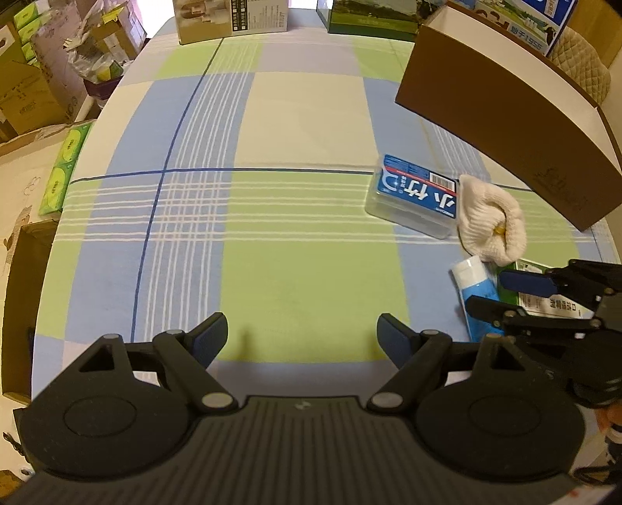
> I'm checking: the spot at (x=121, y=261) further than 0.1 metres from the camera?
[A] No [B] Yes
B
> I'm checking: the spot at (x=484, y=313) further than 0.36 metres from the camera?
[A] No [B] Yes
A
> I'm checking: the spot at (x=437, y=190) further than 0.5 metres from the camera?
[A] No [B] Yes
A
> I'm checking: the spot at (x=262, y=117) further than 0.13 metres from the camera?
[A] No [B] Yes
B
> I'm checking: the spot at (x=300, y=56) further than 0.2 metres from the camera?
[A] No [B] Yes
B
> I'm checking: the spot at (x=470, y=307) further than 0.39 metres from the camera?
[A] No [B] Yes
A
